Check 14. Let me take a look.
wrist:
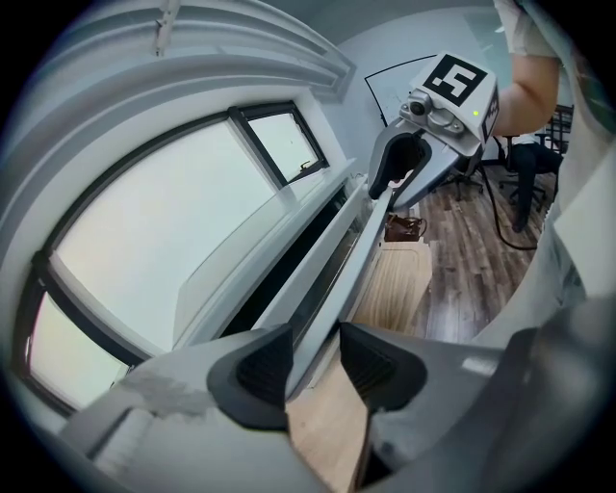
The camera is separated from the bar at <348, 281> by 106 mm.
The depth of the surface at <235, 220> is 997 mm.
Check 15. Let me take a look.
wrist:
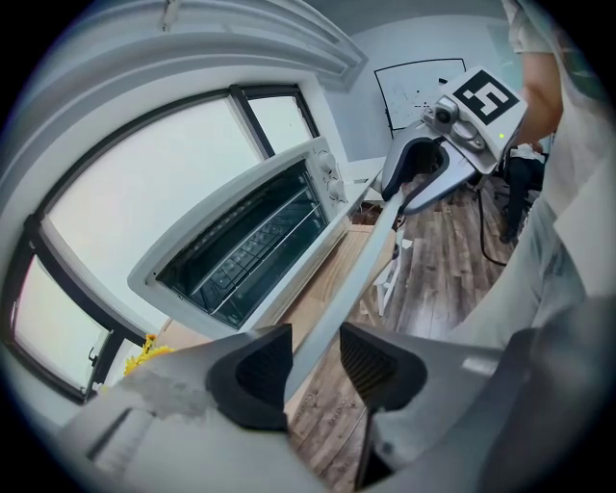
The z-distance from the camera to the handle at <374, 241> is 131 mm.
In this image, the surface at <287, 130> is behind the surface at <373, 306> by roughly 660 mm.
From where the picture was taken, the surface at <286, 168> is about 237 mm away.
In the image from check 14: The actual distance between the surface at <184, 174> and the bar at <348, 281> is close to 1169 mm.
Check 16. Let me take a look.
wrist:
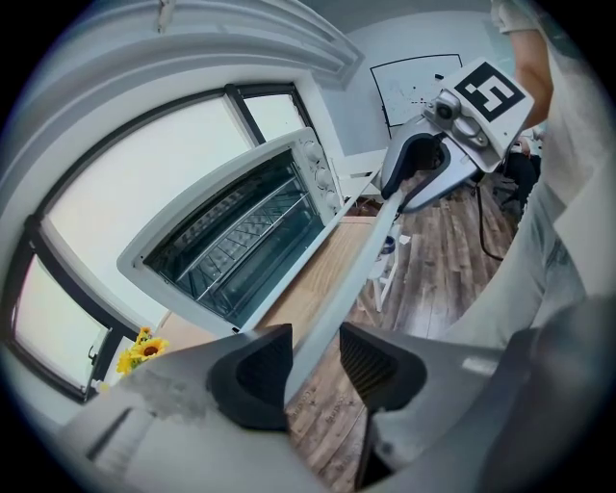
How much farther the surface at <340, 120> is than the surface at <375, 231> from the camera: 1243 mm.
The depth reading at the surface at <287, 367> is 83 mm.
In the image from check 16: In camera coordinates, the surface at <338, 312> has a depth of 104 mm.
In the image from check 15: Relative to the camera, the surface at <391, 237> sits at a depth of 357 mm.
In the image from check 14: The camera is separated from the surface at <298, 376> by 81 mm.
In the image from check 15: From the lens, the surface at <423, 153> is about 137 mm away.
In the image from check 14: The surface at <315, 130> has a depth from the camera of 1479 mm.
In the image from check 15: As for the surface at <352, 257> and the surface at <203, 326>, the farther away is the surface at <352, 257>.
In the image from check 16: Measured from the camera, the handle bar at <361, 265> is 118 mm away.
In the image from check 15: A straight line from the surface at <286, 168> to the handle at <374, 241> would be 202 mm long.
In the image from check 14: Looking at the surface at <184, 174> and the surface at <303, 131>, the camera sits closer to the surface at <184, 174>.
